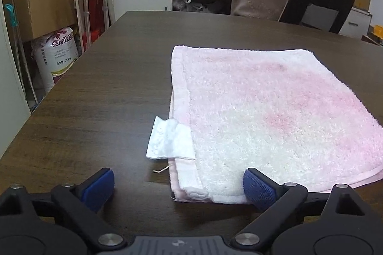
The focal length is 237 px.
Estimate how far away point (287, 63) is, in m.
0.316
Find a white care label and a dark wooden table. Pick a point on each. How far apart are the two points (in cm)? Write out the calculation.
White care label: at (169, 143), depth ≈ 17.4 cm
Dark wooden table: at (103, 97), depth ≈ 24.2 cm
Difference in the image plane ≈ 8.4 cm
Depth difference = 24.2 - 17.4 = 6.8 cm
Straight-line distance = √(difference in the image plane² + depth difference²) = √(8.4² + 6.8²) = 10.8 cm
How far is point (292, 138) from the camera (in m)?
0.190
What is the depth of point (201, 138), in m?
0.189
